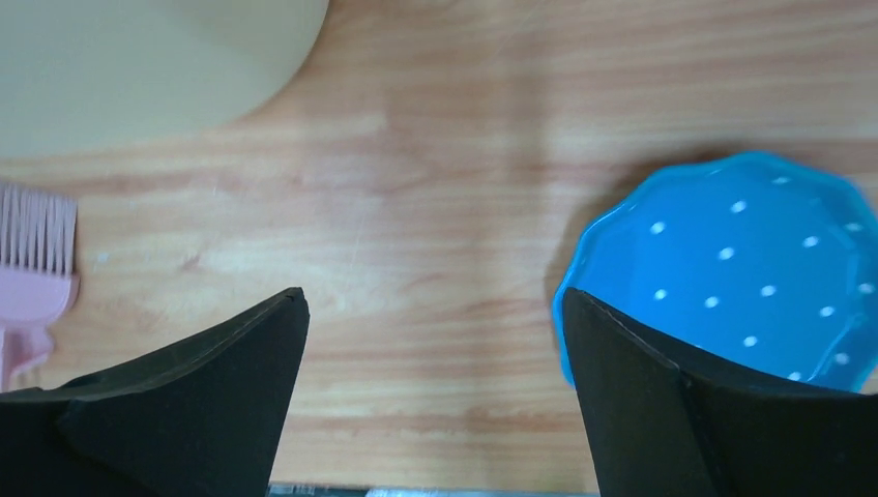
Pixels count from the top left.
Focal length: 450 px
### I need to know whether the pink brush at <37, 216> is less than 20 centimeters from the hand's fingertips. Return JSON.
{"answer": false}

